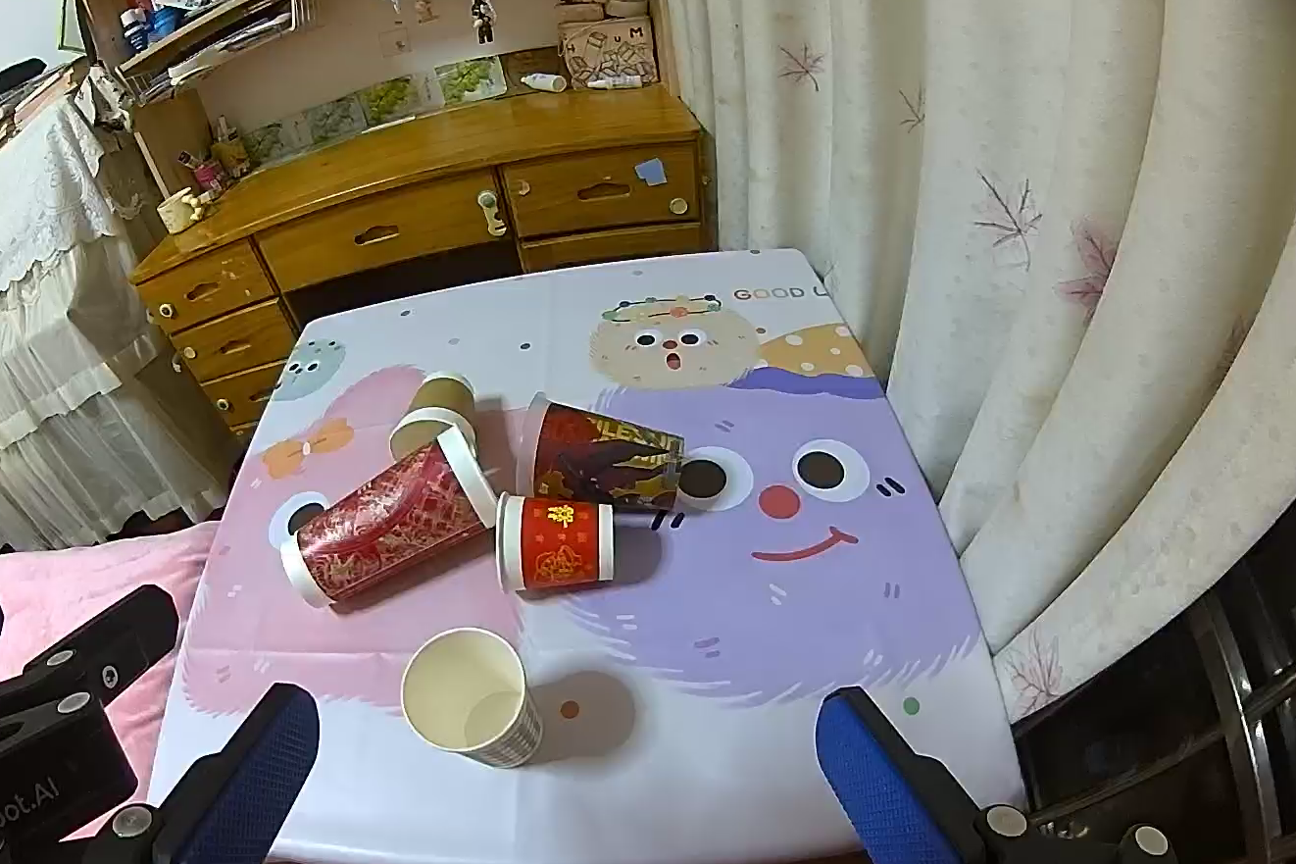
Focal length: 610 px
Determine whether the small red cup at pixel (558, 540) is wider than 16 centimetres. Yes or no?
=> No
What is the distance between the camera and the brown cup at pixel (435, 413) in cm? Leave out the unit.
=> 57.4
Which is farther out, the white paper cup at pixel (472, 697) or the tall red patterned cup at pixel (388, 526)?
=> tall red patterned cup
Could you estimate how far the small red cup at pixel (558, 540) is from the camera in cm? Leave out the unit.
=> 46.6
